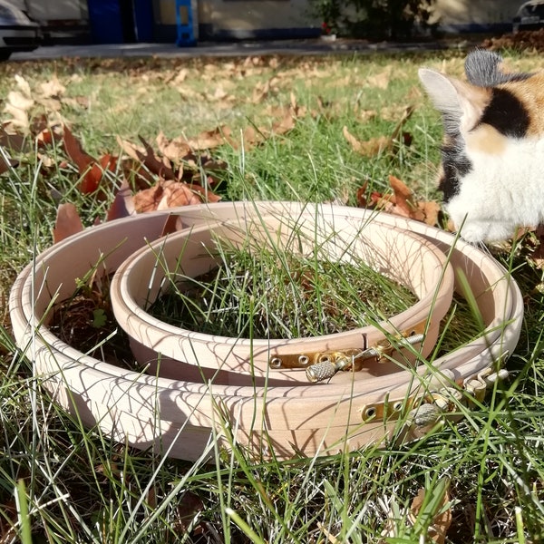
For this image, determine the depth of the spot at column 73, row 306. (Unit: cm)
roughly 49.6 cm
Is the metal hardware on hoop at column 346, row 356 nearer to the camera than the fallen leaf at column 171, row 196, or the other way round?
the metal hardware on hoop
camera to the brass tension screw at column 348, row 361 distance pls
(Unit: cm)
roughly 39.6 cm
